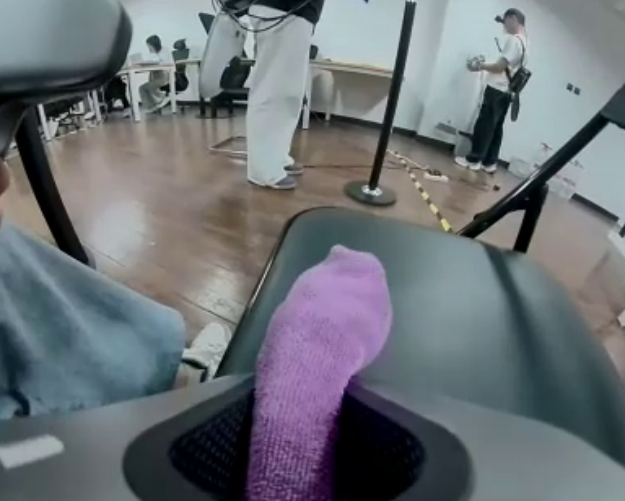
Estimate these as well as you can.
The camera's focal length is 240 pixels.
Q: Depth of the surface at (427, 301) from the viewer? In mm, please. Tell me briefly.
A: The surface at (427, 301) sits about 199 mm away.
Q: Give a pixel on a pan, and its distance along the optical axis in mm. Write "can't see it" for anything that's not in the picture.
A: can't see it
